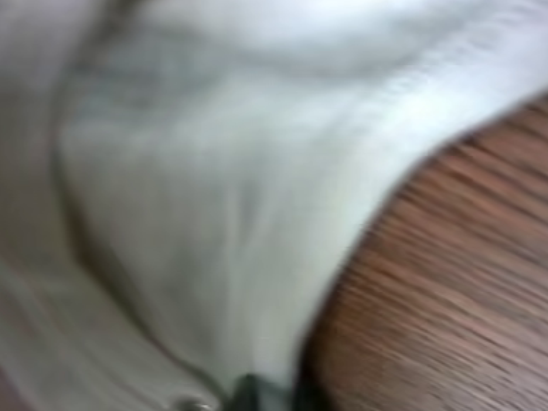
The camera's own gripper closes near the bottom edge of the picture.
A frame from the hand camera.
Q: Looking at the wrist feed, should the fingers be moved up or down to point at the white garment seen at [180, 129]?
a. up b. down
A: a
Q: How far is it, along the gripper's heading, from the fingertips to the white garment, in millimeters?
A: 12 mm
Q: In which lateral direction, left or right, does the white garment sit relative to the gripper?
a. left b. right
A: a
